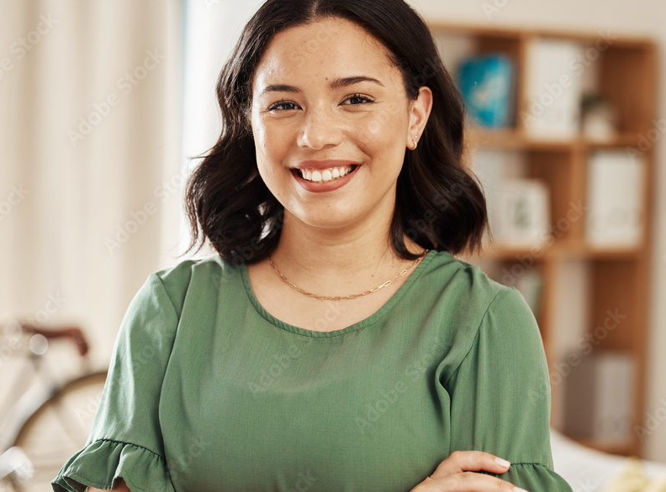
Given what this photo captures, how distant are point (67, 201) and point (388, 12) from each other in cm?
254

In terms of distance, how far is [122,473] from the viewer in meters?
1.20

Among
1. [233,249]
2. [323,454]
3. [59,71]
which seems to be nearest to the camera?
[323,454]

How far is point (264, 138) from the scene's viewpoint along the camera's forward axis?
1287 mm

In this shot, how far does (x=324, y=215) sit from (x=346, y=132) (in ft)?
0.42

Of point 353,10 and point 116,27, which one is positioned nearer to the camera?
point 353,10

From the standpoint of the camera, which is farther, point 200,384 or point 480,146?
point 480,146

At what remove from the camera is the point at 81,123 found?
3.57 metres

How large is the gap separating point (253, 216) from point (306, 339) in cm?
28

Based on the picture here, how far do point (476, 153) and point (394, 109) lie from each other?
2.60 metres

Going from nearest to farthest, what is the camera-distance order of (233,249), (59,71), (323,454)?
1. (323,454)
2. (233,249)
3. (59,71)

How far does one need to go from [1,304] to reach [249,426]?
2562mm

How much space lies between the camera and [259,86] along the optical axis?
130cm

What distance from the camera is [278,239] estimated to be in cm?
149

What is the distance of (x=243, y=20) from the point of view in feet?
11.8

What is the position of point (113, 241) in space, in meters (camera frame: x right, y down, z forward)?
(-0.94, -0.02, 3.62)

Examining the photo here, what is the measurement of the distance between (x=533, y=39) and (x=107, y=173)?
1.95 m

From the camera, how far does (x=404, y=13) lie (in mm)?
1317

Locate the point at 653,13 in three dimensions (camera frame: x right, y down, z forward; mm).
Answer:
(1527, -1110, 4021)

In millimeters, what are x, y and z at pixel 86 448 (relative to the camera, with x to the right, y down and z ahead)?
(-371, 305, 1256)

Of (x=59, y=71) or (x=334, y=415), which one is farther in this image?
(x=59, y=71)

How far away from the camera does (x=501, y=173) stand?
13.0 ft

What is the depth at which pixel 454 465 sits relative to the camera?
119 cm
